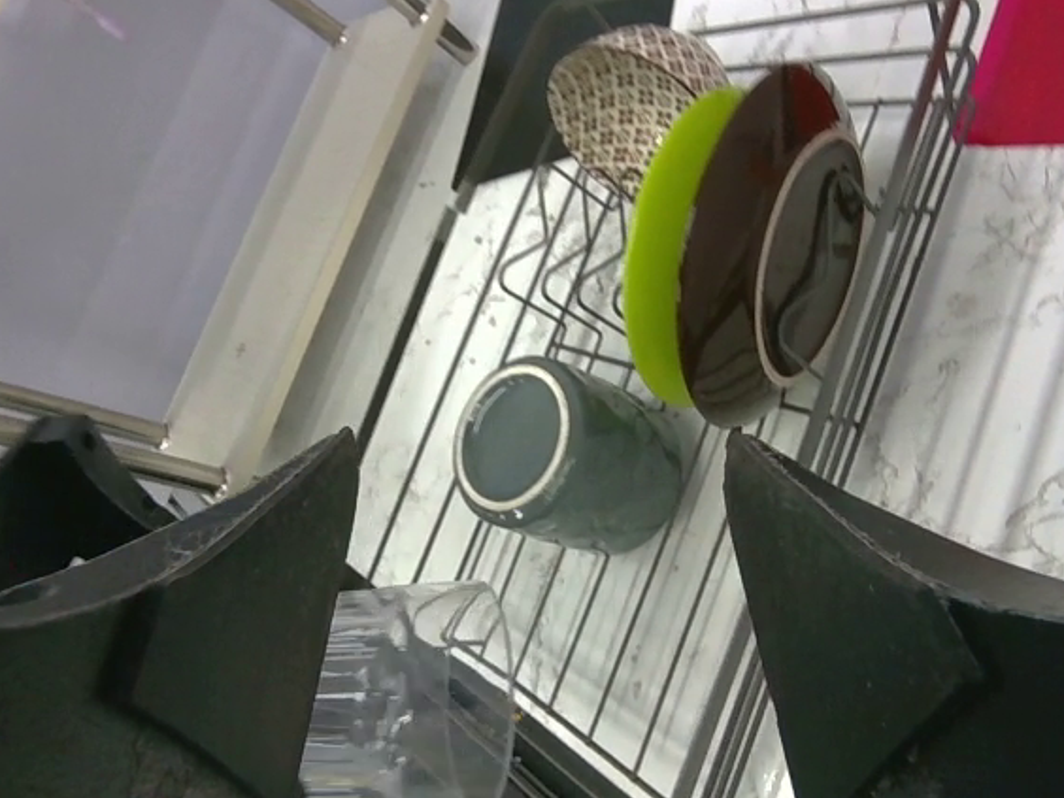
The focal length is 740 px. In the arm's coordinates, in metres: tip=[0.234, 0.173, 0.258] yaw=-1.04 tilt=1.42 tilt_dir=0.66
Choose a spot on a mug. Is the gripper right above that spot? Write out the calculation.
Mug: at (563, 453)
Going straight down, the gripper lands at: (911, 607)
Gap right in the picture: about -0.102 m
Gap up in the picture: about 0.063 m
Picture right, in the arm's axes = (cos(yaw), sin(yaw)) = (cos(-1.04), sin(-1.04)) = (0.506, -0.862)
Picture up, in the arm's axes = (-sin(yaw), cos(yaw)) = (0.862, 0.506)
Move = gap right * picture right + gap up * picture up = -0.102 * (0.506, -0.862) + 0.063 * (0.862, 0.506) = (0.003, 0.120) m
New position = tip + move = (0.234, 0.173) + (0.003, 0.120) = (0.237, 0.293) m
Length of the move = sqrt(0.003^2 + 0.120^2) = 0.120 m
Lined up (within 0.02 m)? 0.120 >= 0.02, so no
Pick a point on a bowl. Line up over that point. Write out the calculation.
Bowl: at (632, 93)
Going straight down, the gripper lands at: (911, 607)
Gap right in the picture: about -0.059 m
Gap up in the picture: about 0.270 m
Picture right, in the arm's axes = (cos(yaw), sin(yaw)) = (cos(-1.04), sin(-1.04)) = (0.506, -0.862)
Picture up, in the arm's axes = (-sin(yaw), cos(yaw)) = (0.862, 0.506)
Move = gap right * picture right + gap up * picture up = -0.059 * (0.506, -0.862) + 0.270 * (0.862, 0.506) = (0.203, 0.187) m
New position = tip + move = (0.234, 0.173) + (0.203, 0.187) = (0.437, 0.360) m
Length of the move = sqrt(0.203^2 + 0.187^2) = 0.276 m
Already lined up (within 0.02 m)? 0.276 >= 0.02, so no
